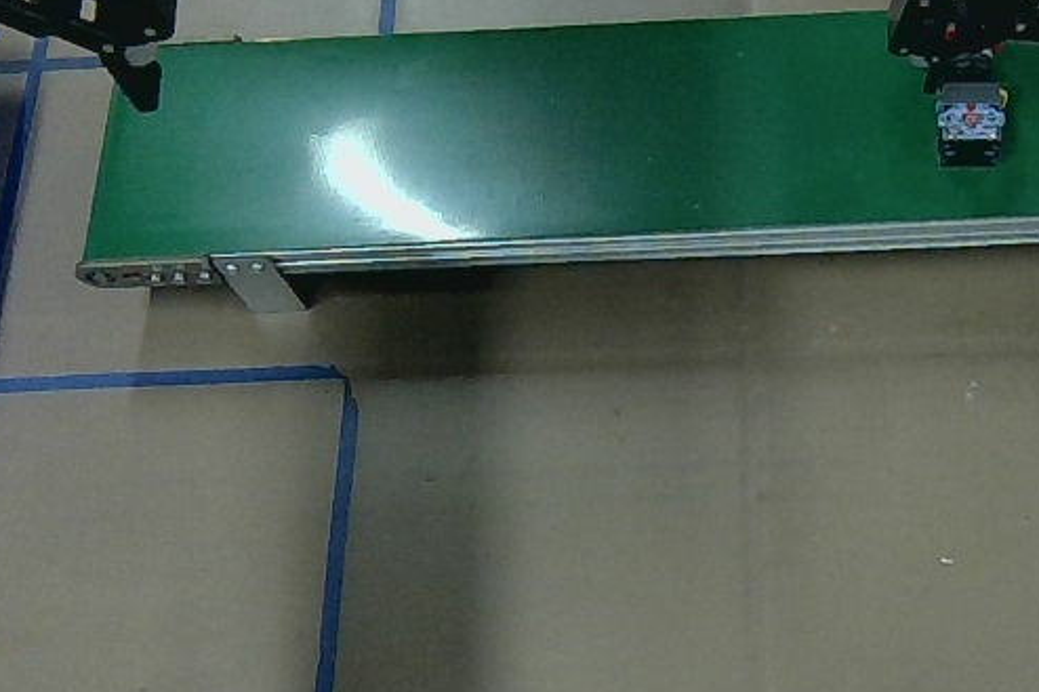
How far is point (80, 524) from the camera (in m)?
0.86
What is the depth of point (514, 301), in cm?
91.0
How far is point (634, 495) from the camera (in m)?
0.85
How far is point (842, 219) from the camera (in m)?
0.84
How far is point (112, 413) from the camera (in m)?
0.89
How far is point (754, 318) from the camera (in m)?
0.90
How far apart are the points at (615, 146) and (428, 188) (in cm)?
11.3
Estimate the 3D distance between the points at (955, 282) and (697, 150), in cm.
17.8
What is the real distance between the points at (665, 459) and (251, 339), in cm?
27.2
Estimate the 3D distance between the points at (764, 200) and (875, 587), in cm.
23.0
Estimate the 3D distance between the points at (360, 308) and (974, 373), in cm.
37.9
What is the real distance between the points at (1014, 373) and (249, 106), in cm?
49.3
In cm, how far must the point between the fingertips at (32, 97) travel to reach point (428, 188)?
30.7
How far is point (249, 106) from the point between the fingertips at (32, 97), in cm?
33.3
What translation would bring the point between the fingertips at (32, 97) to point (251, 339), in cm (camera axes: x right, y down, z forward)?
-2.2, 8.6, 33.5
